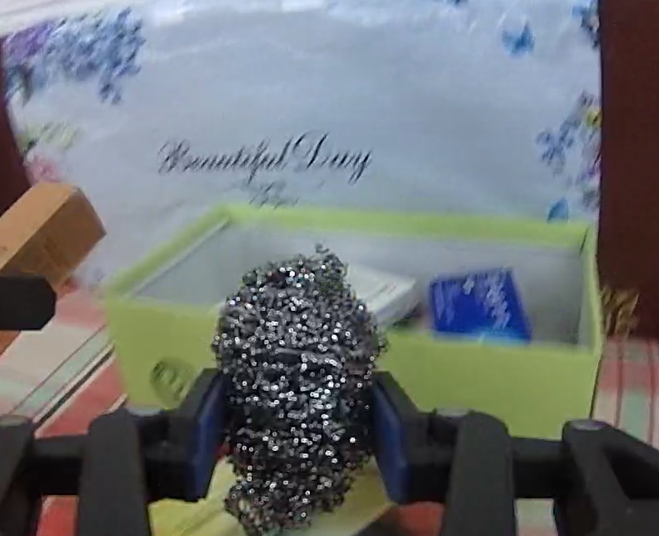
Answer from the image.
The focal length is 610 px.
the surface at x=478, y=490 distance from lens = 0.08 m
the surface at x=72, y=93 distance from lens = 0.47 m
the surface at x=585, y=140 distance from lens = 0.36 m
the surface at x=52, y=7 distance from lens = 0.46 m
